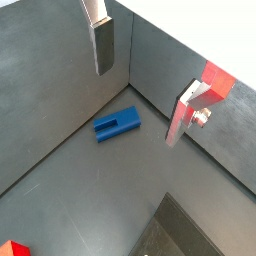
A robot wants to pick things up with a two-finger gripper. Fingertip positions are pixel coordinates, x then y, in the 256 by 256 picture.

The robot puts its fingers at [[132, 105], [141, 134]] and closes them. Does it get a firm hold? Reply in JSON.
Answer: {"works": false, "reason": "off_balance"}

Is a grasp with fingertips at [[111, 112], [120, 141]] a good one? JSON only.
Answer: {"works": true}

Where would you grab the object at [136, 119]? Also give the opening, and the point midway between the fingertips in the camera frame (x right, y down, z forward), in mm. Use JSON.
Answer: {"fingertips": [[113, 109], [121, 145]], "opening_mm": 79, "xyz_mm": [-18, -5, 352]}

